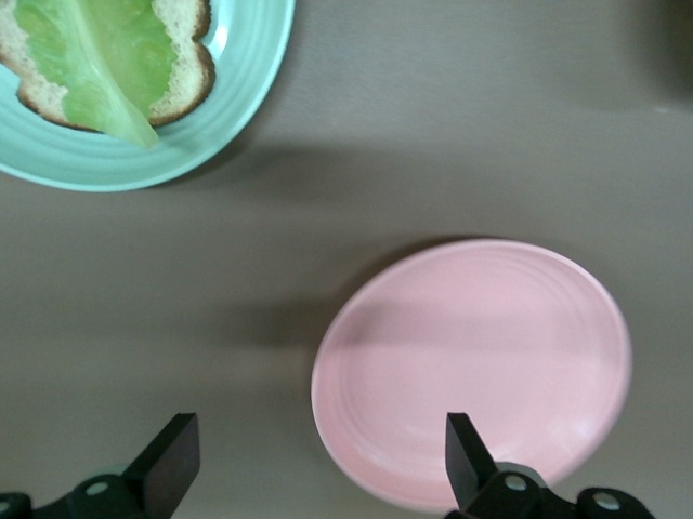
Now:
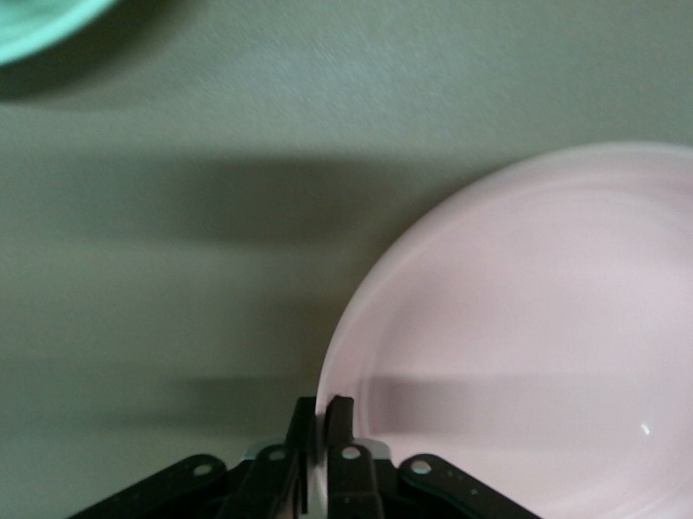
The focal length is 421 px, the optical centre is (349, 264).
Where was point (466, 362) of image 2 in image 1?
[410, 327]
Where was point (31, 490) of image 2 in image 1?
[151, 406]
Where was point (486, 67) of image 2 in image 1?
[416, 161]
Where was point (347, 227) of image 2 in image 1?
[338, 250]
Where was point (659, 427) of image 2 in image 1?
[530, 366]
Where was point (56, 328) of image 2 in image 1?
[170, 309]
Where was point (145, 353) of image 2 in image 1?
[221, 323]
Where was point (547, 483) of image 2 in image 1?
[463, 401]
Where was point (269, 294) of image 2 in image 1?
[293, 288]
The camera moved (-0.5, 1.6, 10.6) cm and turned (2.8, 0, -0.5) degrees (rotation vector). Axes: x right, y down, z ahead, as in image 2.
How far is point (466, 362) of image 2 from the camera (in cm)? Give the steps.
Match in image 1: (410, 327)
Lens distortion: small
With the camera's turn undone = (410, 327) rotated by (-2.8, 0, 0.5) degrees = (410, 349)
Parallax in x = 410 - 466 = -56 px
Pixels from centre = 410 - 349 = 61 px
Depth = (focal length · move right - pixels from centre · move ahead) / parallax = (421 · (-0.5) - 61 · 10.6) / (-56) = (-210.5 - 646.6) / (-56) = -857.1 / (-56) = 15.3 cm
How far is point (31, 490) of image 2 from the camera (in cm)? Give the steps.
Match in image 1: (151, 406)
Lens distortion: small
With the camera's turn undone = (151, 406) rotated by (-2.8, 0, 0.5) degrees = (146, 428)
Parallax in x = 146 - 31 = 115 px
Pixels from centre = 146 - 349 = -203 px
Depth = (focal length · move right - pixels from centre · move ahead) / parallax = (421 · (-0.5) - (-203) · 10.6) / 115 = (-210.5 - (-2151.8)) / 115 = 1941.3 / 115 = 16.9 cm
